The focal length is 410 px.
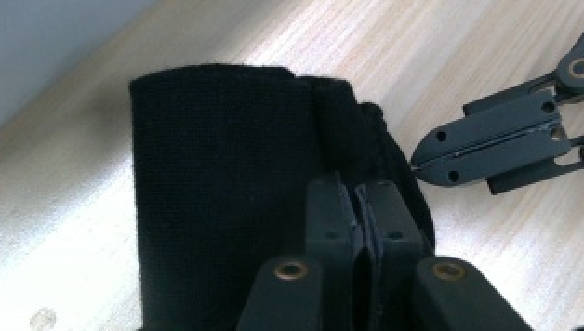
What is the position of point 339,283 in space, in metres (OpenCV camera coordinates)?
(0.009, 0.023, 0.076)

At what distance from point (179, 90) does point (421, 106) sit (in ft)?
0.287

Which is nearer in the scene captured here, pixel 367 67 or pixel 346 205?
pixel 346 205

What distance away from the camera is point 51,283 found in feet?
0.360

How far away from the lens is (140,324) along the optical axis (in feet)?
0.355

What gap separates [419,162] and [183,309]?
2.55 inches

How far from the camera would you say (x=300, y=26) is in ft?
0.447

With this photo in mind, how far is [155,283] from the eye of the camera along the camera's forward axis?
0.089 m

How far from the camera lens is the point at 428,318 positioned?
0.212 ft

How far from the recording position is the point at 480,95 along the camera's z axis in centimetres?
14.5

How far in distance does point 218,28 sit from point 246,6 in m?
0.012

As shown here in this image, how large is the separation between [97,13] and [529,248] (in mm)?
151

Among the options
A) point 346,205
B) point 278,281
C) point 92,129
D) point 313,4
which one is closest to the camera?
point 278,281

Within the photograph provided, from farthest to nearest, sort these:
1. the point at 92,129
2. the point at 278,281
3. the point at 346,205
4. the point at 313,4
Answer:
the point at 313,4 > the point at 92,129 > the point at 346,205 > the point at 278,281

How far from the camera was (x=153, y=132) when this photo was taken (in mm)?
86

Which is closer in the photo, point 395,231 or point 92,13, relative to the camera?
point 395,231

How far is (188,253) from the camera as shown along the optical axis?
88 millimetres

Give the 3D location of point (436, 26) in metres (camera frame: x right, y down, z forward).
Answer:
(0.053, -0.050, 0.147)

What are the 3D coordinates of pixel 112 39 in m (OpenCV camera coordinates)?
(-0.053, -0.037, 0.124)

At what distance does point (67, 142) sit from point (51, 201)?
1.7 cm

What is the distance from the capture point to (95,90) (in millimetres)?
121

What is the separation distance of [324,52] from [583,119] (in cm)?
10.5

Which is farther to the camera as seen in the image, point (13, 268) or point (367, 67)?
point (367, 67)
